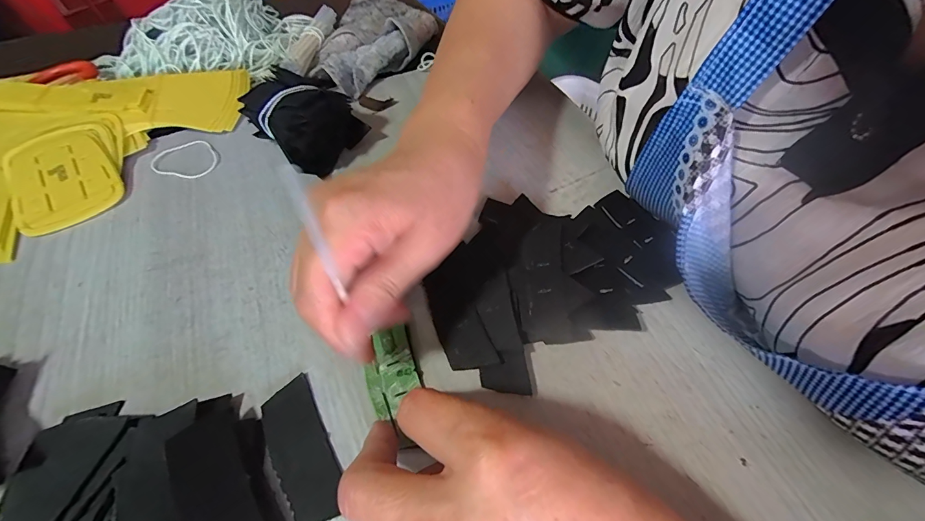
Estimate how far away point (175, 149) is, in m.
0.33
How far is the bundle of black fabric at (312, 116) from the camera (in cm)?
32.0
